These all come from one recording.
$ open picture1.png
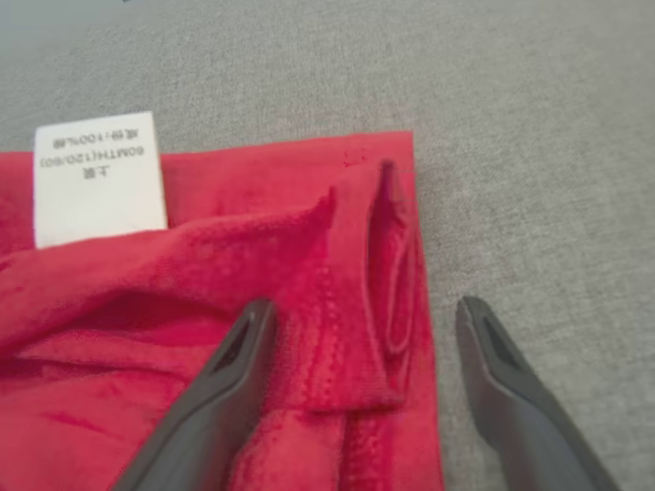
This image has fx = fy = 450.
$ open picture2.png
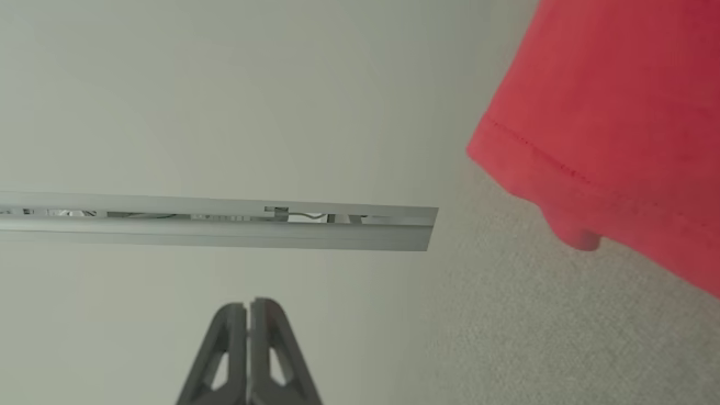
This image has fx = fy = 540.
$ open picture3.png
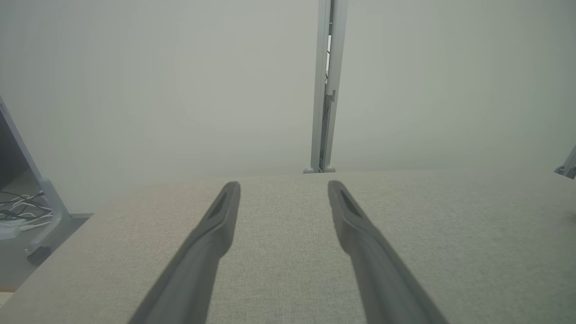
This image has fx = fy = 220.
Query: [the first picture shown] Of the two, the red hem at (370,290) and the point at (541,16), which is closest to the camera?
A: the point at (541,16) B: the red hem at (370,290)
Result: B
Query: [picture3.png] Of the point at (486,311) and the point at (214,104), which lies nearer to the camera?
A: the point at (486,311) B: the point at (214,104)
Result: A
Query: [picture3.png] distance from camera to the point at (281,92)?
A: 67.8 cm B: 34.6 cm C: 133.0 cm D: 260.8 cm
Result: A
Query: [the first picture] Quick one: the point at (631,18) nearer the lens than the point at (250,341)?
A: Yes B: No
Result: B
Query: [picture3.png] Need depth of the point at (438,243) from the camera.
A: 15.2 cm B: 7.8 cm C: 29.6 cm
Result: C
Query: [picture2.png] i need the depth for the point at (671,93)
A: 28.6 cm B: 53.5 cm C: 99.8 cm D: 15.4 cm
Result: D
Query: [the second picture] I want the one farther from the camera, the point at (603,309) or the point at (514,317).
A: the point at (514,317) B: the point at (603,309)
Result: A
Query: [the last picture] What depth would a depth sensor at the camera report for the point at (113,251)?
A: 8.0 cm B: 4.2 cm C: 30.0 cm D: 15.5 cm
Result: C
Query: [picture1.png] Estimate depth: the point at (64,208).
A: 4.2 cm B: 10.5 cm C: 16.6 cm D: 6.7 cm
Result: B
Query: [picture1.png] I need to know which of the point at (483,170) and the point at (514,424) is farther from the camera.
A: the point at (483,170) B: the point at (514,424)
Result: A
